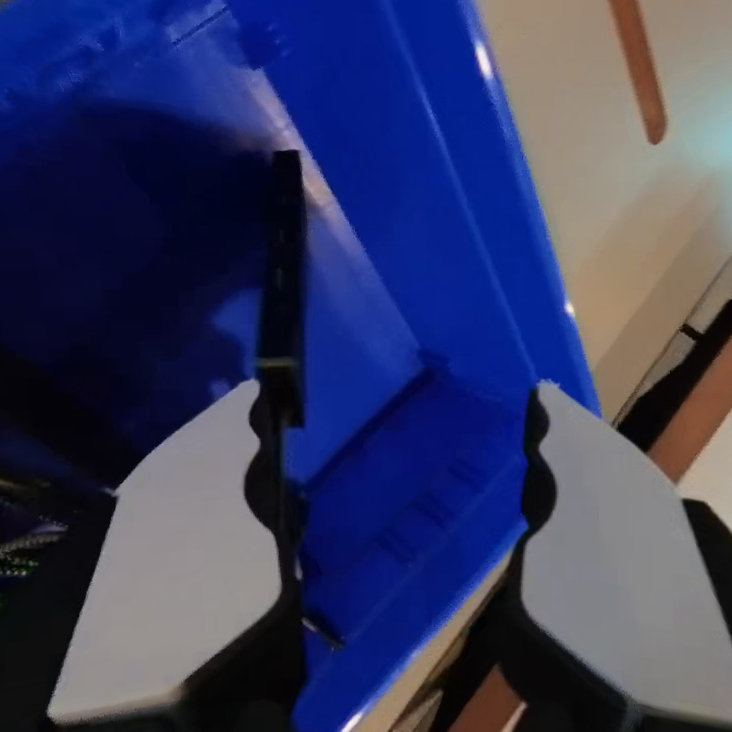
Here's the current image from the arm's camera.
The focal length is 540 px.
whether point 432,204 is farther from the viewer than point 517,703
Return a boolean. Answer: false
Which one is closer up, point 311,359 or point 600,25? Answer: point 311,359
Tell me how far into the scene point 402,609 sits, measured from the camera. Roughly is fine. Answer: 21 cm
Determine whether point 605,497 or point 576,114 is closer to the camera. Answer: point 605,497
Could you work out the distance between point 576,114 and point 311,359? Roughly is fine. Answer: 21 cm
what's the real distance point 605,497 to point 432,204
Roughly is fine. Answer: 14 cm
